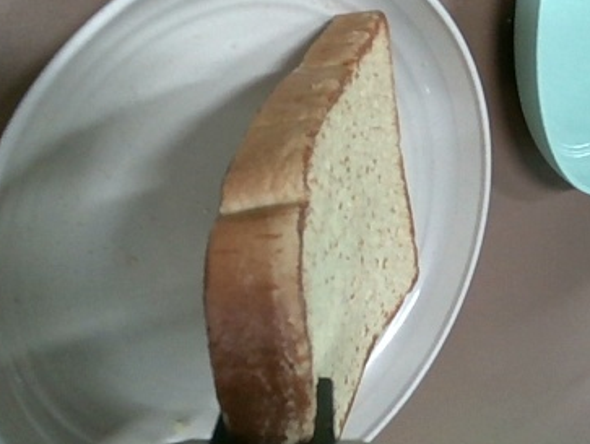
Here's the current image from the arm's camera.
Input: Which is nearest the camera out of the surface at 335,78 and the surface at 145,425?
Output: surface at 335,78
Input: What's nearer the camera in this picture, the plate at pixel 86,251 or the surface at 425,443?
Output: plate at pixel 86,251
Input: distance from camera to the surface at 566,212? Give it in cm. Number only.
Output: 36.2
